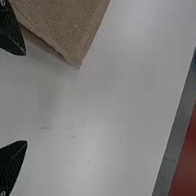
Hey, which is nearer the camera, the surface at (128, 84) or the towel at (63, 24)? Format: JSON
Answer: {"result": "towel at (63, 24)"}
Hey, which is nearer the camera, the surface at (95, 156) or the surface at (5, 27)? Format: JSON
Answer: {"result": "surface at (5, 27)"}
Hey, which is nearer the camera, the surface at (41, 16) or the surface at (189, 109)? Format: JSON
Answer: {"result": "surface at (41, 16)"}
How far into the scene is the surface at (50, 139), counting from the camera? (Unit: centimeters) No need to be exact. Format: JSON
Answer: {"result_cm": 29}
